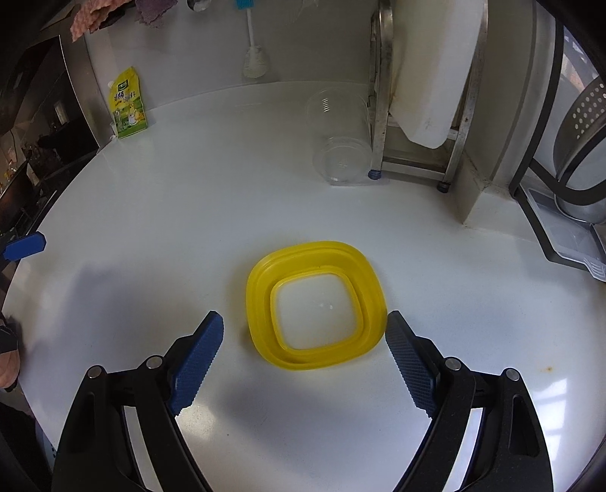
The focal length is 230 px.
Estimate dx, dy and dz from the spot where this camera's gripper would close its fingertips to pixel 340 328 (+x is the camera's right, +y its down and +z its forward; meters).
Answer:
(0.020, 0.004, 0.000)

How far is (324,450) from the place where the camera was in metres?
0.090

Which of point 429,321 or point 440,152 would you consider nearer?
point 429,321

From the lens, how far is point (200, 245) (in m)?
0.172

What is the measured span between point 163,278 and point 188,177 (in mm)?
132

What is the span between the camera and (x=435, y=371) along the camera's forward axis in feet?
0.218

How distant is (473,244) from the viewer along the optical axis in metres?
0.155

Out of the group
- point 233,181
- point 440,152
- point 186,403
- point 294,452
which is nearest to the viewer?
point 186,403

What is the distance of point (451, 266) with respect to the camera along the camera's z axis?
146 mm

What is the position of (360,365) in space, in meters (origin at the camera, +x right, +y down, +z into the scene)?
(0.031, 0.059, 0.117)

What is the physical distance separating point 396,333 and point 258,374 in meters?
0.077

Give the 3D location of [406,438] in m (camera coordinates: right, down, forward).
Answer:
(0.055, 0.097, 0.089)

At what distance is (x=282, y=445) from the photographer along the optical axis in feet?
0.306

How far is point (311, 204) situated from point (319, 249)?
0.186 ft

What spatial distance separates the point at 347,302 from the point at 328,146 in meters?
0.116

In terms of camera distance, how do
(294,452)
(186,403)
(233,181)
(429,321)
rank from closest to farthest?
(186,403)
(294,452)
(429,321)
(233,181)

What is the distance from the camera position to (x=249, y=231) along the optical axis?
176 mm

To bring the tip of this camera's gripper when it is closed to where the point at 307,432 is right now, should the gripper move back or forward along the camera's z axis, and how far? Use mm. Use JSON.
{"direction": "back", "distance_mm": 32}

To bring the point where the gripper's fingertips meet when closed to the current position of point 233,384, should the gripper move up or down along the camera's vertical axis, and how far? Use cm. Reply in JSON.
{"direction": "down", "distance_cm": 3.5}

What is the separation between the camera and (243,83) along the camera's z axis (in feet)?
1.076

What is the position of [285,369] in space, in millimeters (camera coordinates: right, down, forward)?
(-10, 61, 118)

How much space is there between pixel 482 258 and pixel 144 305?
10.49 inches

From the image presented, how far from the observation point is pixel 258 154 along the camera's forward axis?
241mm

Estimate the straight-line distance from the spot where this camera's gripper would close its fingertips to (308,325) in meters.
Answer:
0.004

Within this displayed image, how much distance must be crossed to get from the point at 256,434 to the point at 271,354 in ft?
0.158

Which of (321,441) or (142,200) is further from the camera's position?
(142,200)

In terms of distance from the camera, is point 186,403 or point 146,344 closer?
point 186,403
